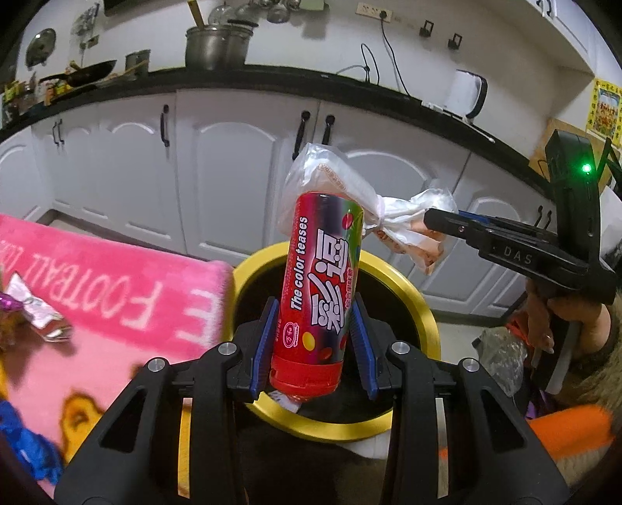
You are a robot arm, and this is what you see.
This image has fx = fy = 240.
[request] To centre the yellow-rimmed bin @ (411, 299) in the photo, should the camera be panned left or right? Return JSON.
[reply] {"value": "right"}
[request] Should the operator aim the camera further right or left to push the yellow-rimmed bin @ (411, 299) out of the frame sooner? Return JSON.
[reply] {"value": "left"}
